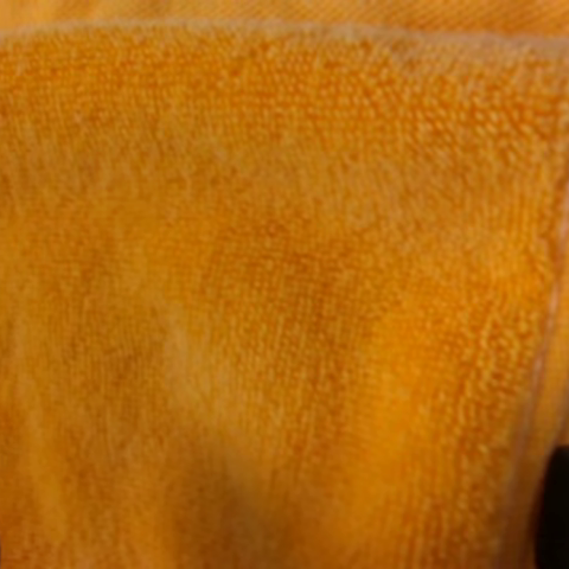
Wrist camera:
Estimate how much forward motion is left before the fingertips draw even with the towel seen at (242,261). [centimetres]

About 3.4 cm.

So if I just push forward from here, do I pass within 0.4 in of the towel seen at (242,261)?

Nope.

